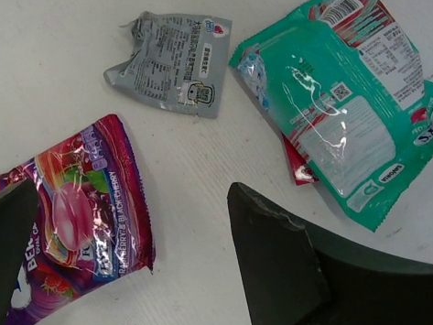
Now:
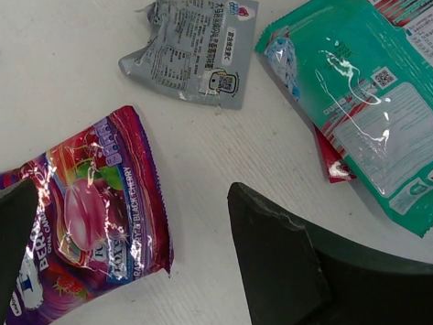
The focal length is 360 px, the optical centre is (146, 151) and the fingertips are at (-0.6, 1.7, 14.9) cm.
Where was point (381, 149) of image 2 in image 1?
[339, 155]
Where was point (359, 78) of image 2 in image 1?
[320, 91]
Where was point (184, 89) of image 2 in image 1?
[165, 99]
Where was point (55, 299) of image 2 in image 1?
[43, 299]
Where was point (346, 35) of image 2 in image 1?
[308, 53]
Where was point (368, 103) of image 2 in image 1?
[328, 114]
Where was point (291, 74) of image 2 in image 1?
[261, 87]
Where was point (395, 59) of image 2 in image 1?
[350, 76]
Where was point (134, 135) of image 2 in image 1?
[118, 142]
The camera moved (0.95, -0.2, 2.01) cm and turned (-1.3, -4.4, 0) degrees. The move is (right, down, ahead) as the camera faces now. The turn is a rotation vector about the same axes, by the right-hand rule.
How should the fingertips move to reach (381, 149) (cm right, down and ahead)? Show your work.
Match in image 1: (339, 155)
Lens distortion: small
With the camera's turn undone = (339, 155) rotated by (1.3, 4.4, 0) degrees = (376, 147)
Disparity in x = 376 - 381 = -5 px, too small to triangulate
Depth: about 24.1 cm
Right of the camera: about 15.9 cm
Down from the camera: about -0.1 cm
From the fingertips = (right, down, depth) - fingertips = (15.9, -0.1, 24.1) - (-0.6, 1.7, 14.9) = (16.5, -1.8, 9.2) cm
Between the fingers? no
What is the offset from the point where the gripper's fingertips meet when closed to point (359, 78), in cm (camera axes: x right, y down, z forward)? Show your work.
Match in image 1: (320, 91)
Lens distortion: small
With the camera's turn undone = (320, 91) rotated by (1.3, 4.4, 0) degrees = (356, 80)
Disparity in x = 356 - 359 = -3 px, too small to triangulate
Depth: about 24.5 cm
Right of the camera: about 14.7 cm
Down from the camera: about -5.0 cm
From the fingertips = (right, down, depth) - fingertips = (14.7, -5.0, 24.5) - (-0.6, 1.7, 14.9) = (15.3, -6.7, 9.6) cm
Between the fingers? no
